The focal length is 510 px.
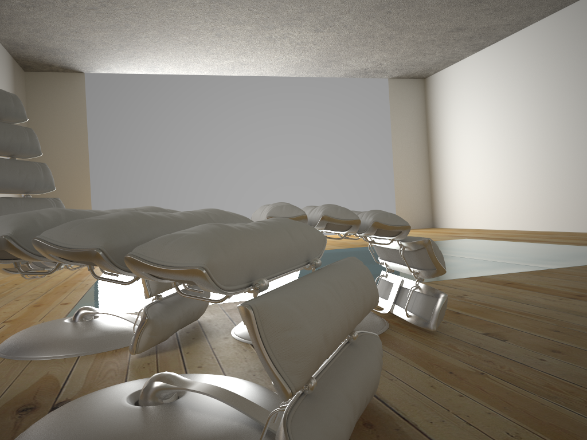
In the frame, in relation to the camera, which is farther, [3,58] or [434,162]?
[434,162]

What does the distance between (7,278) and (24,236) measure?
12.6ft

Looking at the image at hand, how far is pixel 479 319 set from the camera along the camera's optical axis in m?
1.74

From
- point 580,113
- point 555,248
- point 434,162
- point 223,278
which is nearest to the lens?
point 223,278

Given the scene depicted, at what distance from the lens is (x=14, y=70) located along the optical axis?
6.18 m

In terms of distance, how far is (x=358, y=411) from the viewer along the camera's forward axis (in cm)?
83

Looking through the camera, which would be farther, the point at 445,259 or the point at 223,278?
the point at 445,259

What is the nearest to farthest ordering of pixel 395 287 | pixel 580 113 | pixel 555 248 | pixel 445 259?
pixel 395 287
pixel 445 259
pixel 555 248
pixel 580 113

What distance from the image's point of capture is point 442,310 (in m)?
1.58

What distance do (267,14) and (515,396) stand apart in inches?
191

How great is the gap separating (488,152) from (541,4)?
6.78 feet

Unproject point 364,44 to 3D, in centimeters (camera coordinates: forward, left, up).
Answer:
(639, -90, 202)

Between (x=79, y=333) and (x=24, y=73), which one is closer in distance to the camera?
(x=79, y=333)

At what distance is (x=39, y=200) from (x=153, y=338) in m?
0.83

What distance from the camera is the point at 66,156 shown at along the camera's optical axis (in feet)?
22.4

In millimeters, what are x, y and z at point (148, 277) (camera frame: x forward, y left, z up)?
(694, 199, -100)

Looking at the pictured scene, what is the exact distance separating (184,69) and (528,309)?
20.1ft

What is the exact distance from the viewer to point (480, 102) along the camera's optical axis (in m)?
7.01

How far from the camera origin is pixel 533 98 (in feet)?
19.8

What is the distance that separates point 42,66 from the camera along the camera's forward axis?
258 inches

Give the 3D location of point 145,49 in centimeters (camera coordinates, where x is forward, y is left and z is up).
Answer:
(612, 178, 187)

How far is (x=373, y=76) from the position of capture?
801 cm

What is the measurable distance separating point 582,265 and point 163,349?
246 cm
